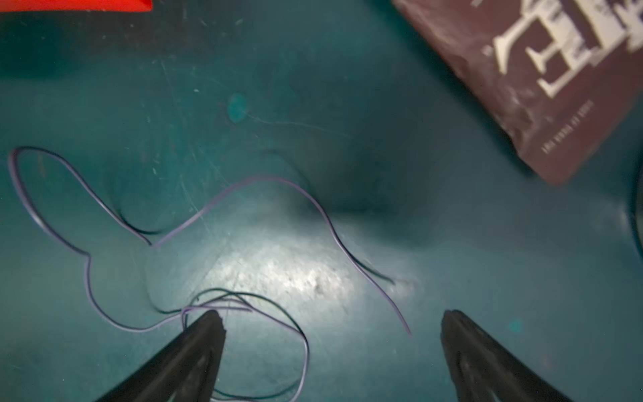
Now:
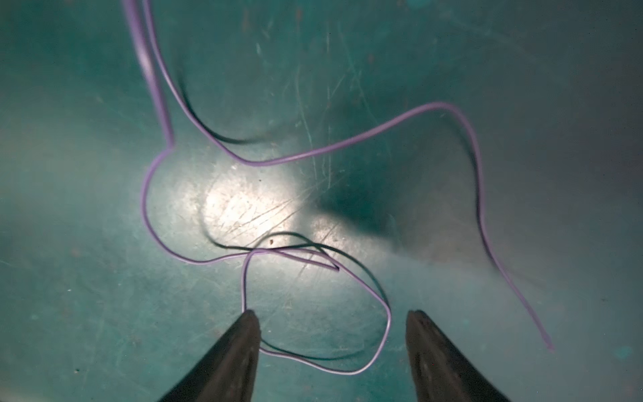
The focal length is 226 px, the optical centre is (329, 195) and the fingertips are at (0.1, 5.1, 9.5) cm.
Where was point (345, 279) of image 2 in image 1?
[260, 317]
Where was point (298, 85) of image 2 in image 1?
[184, 185]
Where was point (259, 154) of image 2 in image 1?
[166, 235]
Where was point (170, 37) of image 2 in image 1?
[103, 179]
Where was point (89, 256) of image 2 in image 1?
[74, 346]
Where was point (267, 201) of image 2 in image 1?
[186, 269]
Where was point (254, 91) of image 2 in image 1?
[158, 197]
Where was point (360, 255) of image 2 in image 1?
[265, 293]
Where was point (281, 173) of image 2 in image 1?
[190, 245]
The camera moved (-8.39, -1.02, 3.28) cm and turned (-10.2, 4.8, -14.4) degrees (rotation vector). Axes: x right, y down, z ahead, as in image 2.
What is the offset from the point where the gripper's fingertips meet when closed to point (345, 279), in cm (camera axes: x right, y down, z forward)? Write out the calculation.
In image 1: (260, 317)
Lens distortion: small
Corrected for the turn = (260, 317) rotated by (10.2, -4.8, 14.4) degrees = (222, 251)
Parallax in x = 222 − 345 = -123 px
Pixels from centre = 222 − 329 = -107 px
Depth = (focal length × move right − pixels from centre × move ahead) ÷ parallax = (226 × (-8.39) − (-107) × 3.28) ÷ (-123) = (-1896.14 − (-350.96)) ÷ (-123) = -1545.18 ÷ (-123) = 12.6 cm
Right of the camera ≈ 0.9 cm
Down from the camera ≈ 4.4 cm
From the fingertips = (right, down, depth) − fingertips = (0.9, 4.4, 12.6) − (0.1, 5.1, 9.5) = (0.8, -0.7, 3.1) cm
If I closed now, would that point be between the fingertips? no
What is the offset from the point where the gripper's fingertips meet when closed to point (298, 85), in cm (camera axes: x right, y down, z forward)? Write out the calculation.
In image 1: (184, 185)
Lens distortion: small
Corrected for the turn = (184, 185) rotated by (10.2, -4.8, 14.4) degrees = (162, 100)
Parallax in x = 162 − 298 = -136 px
Pixels from centre = 162 − 329 = -167 px
Depth = (focal length × move right − pixels from centre × move ahead) ÷ parallax = (226 × (-8.39) − (-167) × 3.28) ÷ (-136) = (-1896.14 − (-547.76)) ÷ (-136) = -1348.38 ÷ (-136) = 9.9 cm
Right of the camera ≈ -1.4 cm
Down from the camera ≈ -4.5 cm
From the fingertips = (right, down, depth) − fingertips = (-1.4, -4.5, 9.9) − (0.1, 5.1, 9.5) = (-1.5, -9.6, 0.4) cm
If I closed now, would that point be between the fingertips? no
